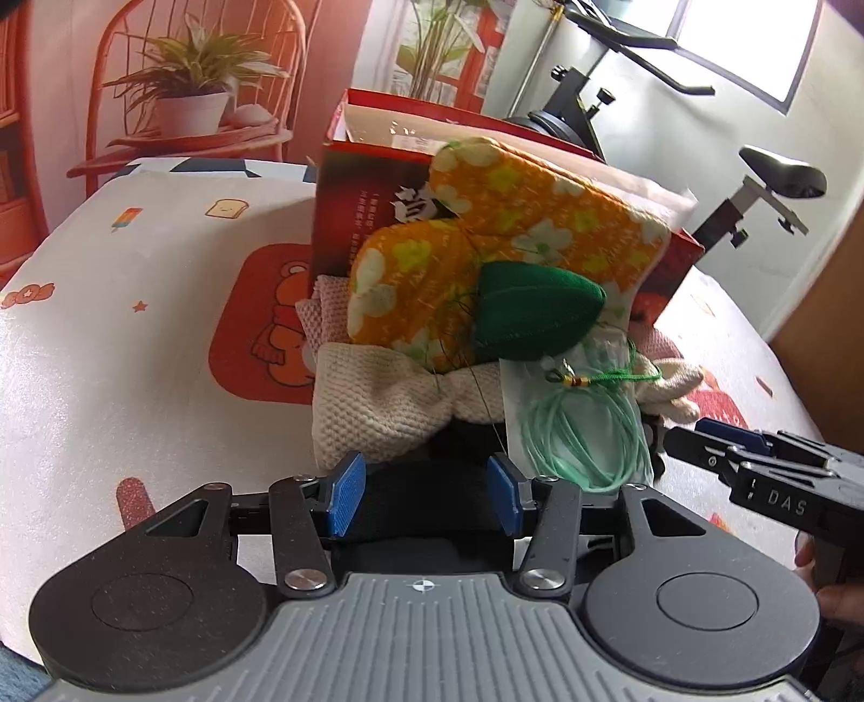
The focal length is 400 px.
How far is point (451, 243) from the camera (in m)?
0.23
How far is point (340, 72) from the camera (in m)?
0.66
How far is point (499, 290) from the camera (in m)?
0.22
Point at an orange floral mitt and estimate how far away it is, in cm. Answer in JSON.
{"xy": [517, 208], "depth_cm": 21.5}
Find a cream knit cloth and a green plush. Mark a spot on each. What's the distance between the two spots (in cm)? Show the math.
Cream knit cloth: pixel (376, 403), depth ≈ 20.4 cm
Green plush: pixel (535, 310), depth ≈ 21.1 cm
Offset across the image ≈ 9.7 cm
Depth offset = 21.1 - 20.4 = 0.7 cm
Straight-line distance = sqrt(offset across the image^2 + depth offset^2) = sqrt(9.7^2 + 0.7^2) = 9.7 cm
